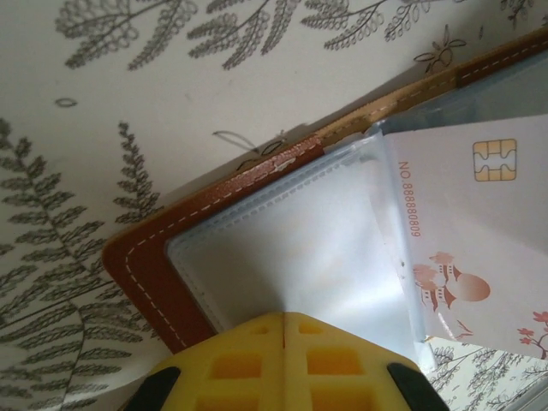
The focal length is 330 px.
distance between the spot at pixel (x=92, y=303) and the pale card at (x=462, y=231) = 9.3 cm
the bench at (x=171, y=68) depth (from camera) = 6.7 cm
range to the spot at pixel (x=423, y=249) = 9.8 cm
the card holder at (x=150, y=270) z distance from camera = 7.7 cm
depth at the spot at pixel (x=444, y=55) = 9.6 cm
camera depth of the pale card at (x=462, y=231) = 8.6 cm
